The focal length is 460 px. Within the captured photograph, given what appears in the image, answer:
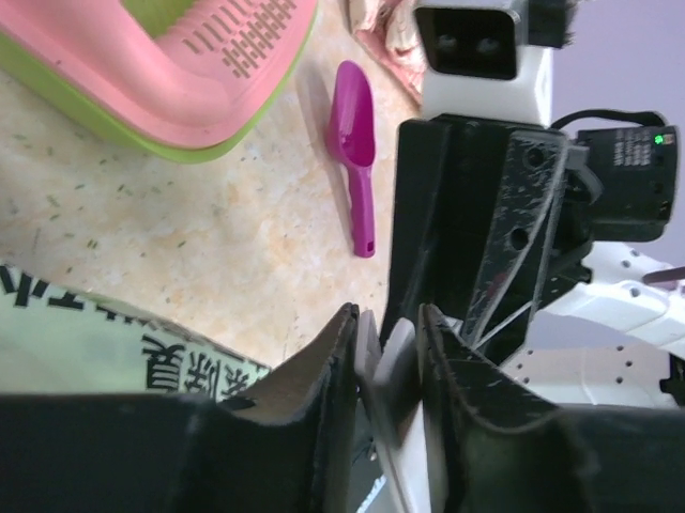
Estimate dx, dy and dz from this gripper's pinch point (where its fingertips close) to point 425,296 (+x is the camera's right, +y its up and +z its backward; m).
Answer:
(0.023, 0.001, -0.060)

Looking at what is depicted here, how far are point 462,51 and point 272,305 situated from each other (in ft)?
1.148

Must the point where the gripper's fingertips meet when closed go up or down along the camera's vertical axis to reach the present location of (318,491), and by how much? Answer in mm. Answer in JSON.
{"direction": "down", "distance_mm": 17}

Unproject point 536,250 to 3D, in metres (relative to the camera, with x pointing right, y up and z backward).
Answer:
(0.086, 0.003, -0.196)

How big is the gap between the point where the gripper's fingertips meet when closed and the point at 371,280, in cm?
47.2

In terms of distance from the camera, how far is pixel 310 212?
1.762 feet

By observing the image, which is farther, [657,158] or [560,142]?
[657,158]

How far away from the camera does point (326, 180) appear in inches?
22.15

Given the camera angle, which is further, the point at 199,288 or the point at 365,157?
the point at 365,157

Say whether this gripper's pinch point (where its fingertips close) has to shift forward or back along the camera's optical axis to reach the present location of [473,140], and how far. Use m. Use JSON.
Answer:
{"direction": "forward", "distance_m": 0.047}

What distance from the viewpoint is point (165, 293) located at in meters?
0.398

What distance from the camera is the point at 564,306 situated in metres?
0.327

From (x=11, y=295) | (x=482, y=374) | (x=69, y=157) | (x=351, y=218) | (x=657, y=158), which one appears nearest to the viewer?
(x=482, y=374)

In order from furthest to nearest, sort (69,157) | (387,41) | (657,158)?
(387,41), (69,157), (657,158)

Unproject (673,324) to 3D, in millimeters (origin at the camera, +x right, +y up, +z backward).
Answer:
(250, -51, -324)

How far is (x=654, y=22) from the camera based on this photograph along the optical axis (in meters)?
0.596

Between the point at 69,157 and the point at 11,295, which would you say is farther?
the point at 69,157

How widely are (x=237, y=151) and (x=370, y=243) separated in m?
0.203

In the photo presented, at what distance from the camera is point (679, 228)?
0.660 metres

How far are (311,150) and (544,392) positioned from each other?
38.2 cm

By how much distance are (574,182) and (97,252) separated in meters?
0.332

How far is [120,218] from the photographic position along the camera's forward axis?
0.374m

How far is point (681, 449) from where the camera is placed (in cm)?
2.9

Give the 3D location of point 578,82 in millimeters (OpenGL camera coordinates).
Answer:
(366, 270, -679)

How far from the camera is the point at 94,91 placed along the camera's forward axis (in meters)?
0.274

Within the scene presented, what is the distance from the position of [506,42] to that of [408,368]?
5.11 inches

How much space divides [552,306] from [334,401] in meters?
0.285
